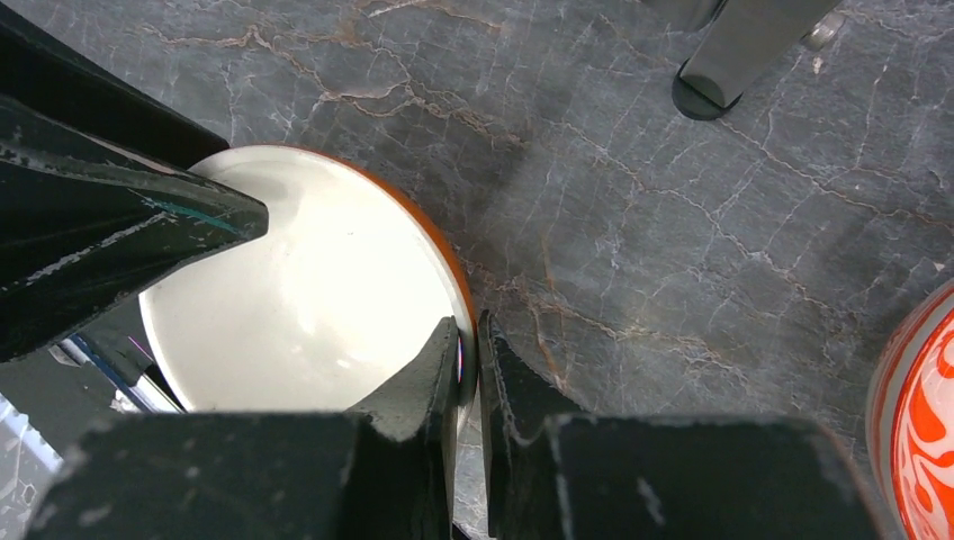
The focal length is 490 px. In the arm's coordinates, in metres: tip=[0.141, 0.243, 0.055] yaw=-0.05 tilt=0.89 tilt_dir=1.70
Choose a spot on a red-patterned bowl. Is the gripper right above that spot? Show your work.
Red-patterned bowl: pixel (909, 426)
Where the gripper would land: (497, 311)
Offset right in the picture ≈ 0.111 m
Offset up in the picture ≈ -0.019 m
Picture right, in the arm's axes = (cos(yaw), sin(yaw)) = (cos(-0.05), sin(-0.05)) = (0.999, -0.050)
Picture up, in the arm's axes = (-sin(yaw), cos(yaw)) = (0.050, 0.999)
Move = offset right * picture right + offset up * picture up = 0.111 * (0.999, -0.050) + (-0.019) * (0.050, 0.999) = (0.110, -0.025) m
Goal = tip + move = (0.141, 0.243) + (0.110, -0.025) = (0.251, 0.218) m
Distance to move = sqrt(0.110^2 + (-0.025)^2) = 0.113 m
Lined up (within 0.02 m)? 0.113 >= 0.02, so no
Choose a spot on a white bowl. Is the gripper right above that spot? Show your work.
White bowl: pixel (289, 321)
Where the gripper would land: (497, 311)
Offset right in the picture ≈ -0.074 m
Offset up in the picture ≈ -0.002 m
Picture right, in the arm's axes = (cos(yaw), sin(yaw)) = (cos(-0.05), sin(-0.05)) = (0.999, -0.050)
Picture up, in the arm's axes = (-sin(yaw), cos(yaw)) = (0.050, 0.999)
Move = offset right * picture right + offset up * picture up = -0.074 * (0.999, -0.050) + (-0.002) * (0.050, 0.999) = (-0.074, 0.002) m
Goal = tip + move = (0.141, 0.243) + (-0.074, 0.002) = (0.067, 0.245) m
Distance to move = sqrt((-0.074)^2 + 0.002^2) = 0.074 m
Lined up (within 0.02 m)? 0.074 >= 0.02, so no
